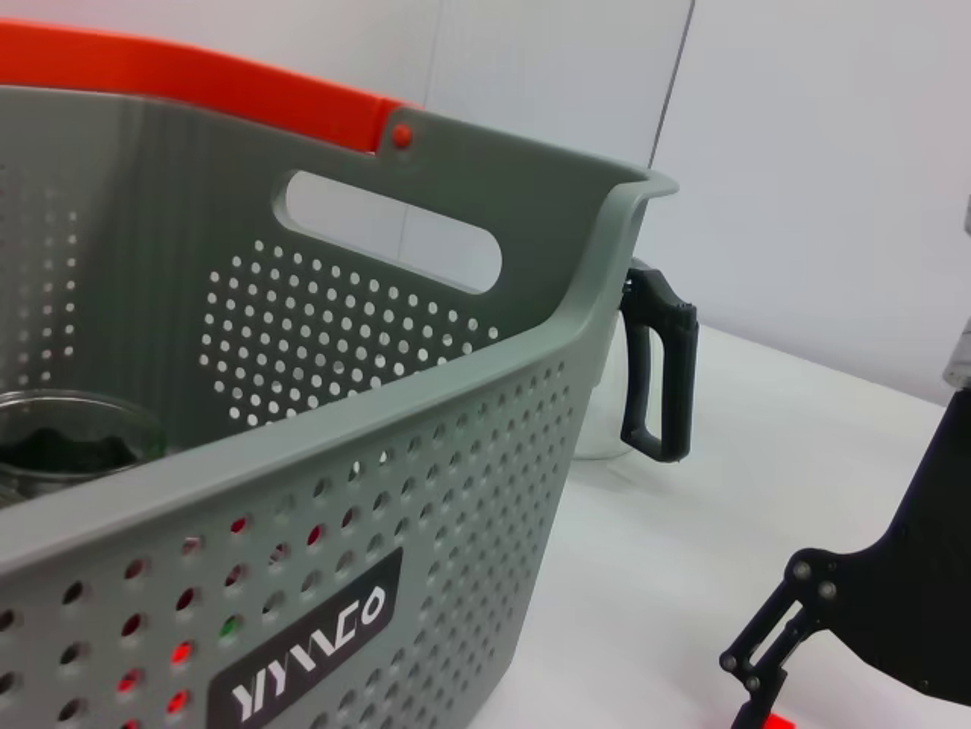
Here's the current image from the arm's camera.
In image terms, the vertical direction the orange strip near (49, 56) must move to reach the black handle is down.
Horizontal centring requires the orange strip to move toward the right.
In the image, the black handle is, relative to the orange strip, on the right.
